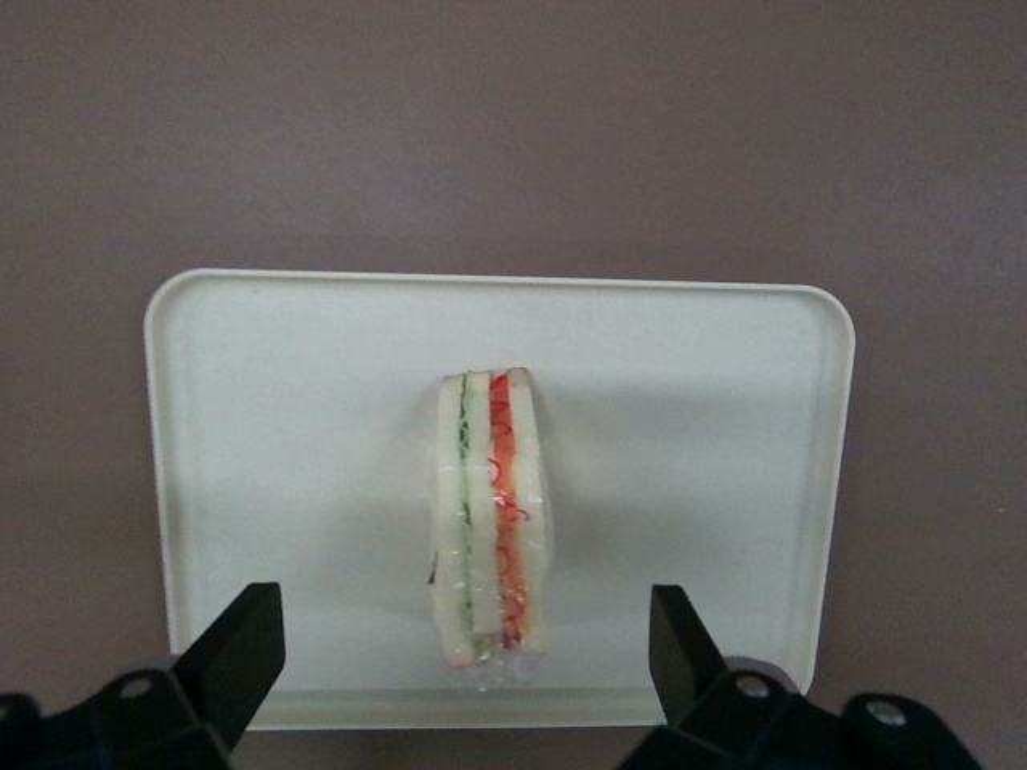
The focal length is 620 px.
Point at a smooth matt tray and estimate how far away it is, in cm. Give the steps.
Location: (288, 417)
Endpoints: (158, 497), (833, 515)
Size in pixels = √((833 - 158)² + (515 - 497)²) = 675 px
True size ≈ 38.7 cm
Distance from the camera = focal length · true size / size in pixels = 620 · 38.7 / 675 = 35.5 cm
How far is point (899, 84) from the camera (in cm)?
32.7
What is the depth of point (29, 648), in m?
0.36
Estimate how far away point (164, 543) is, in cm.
34.5
